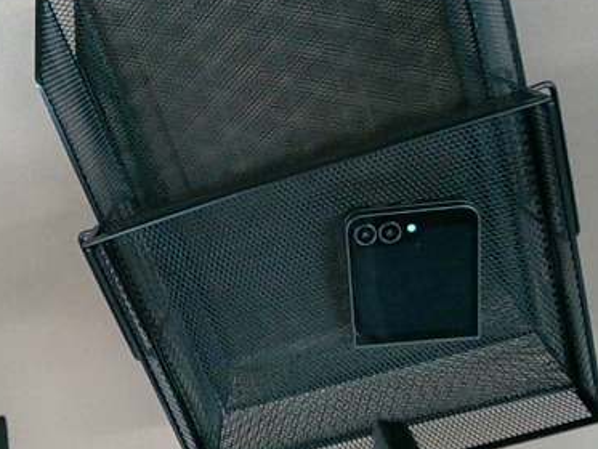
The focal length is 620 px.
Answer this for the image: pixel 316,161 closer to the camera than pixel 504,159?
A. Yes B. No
A

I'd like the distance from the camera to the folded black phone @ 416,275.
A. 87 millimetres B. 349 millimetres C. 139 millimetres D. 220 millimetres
B

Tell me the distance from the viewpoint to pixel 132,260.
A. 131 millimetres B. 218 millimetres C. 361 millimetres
C

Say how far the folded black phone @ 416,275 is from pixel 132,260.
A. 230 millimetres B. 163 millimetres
B

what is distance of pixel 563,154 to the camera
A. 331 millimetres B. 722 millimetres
A

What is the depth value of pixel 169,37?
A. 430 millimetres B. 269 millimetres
A

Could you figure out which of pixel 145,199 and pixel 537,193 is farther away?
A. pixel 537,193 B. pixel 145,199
B

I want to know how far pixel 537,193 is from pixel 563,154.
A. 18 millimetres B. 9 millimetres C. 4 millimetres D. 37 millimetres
D

